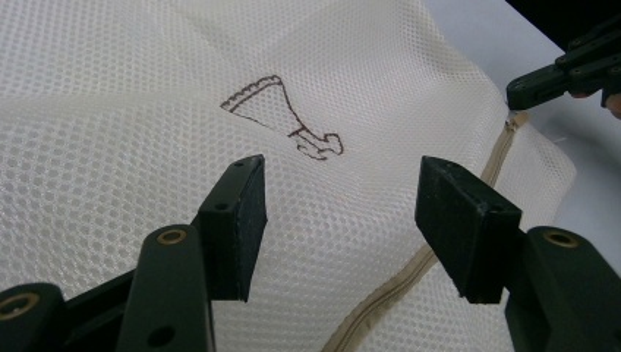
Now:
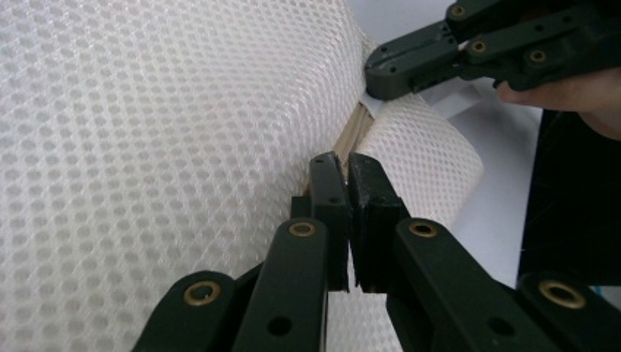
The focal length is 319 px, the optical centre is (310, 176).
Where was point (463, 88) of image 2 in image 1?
[561, 124]
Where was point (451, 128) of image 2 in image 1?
[554, 145]
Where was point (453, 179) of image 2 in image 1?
[557, 173]
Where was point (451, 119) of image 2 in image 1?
[555, 145]
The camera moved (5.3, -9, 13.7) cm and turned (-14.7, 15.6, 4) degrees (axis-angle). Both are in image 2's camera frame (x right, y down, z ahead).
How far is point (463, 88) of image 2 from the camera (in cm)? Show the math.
Same point in image 1: (561, 124)
Lens distortion: small
With the camera's turn undone = (561, 124) rotated by (14.7, -15.6, -4) degrees = (449, 36)
Parallax in y = 36 - 88 = -52 px
Pixels from centre = 36 - 176 = -140 px
Depth = (focal length * move down - pixels from centre * move ahead) / parallax = (319 * (-9) - (-140) * 13.7) / (-52) = (-2871 - (-1918)) / (-52) = -953 / (-52) = 18.3 cm
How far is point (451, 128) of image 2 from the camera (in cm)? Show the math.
Same point in image 1: (554, 145)
Lens distortion: small
With the camera's turn undone = (554, 145) rotated by (14.7, -15.6, -4) degrees = (442, 56)
Parallax in y = 56 - 128 = -72 px
Pixels from centre = 56 - 176 = -120 px
Depth = (focal length * move down - pixels from centre * move ahead) / parallax = (319 * (-9) - (-120) * 13.7) / (-72) = (-2871 - (-1644)) / (-72) = -1227 / (-72) = 17.0 cm
